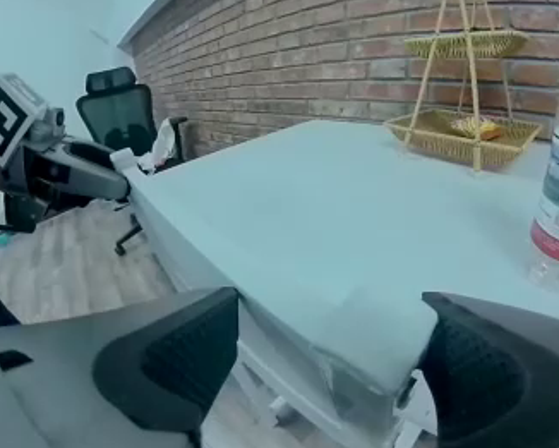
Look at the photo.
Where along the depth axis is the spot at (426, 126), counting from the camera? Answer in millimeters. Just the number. 471
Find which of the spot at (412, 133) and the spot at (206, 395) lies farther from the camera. spot at (412, 133)
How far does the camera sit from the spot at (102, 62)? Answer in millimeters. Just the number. 2060
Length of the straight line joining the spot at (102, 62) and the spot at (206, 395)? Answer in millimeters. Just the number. 3087
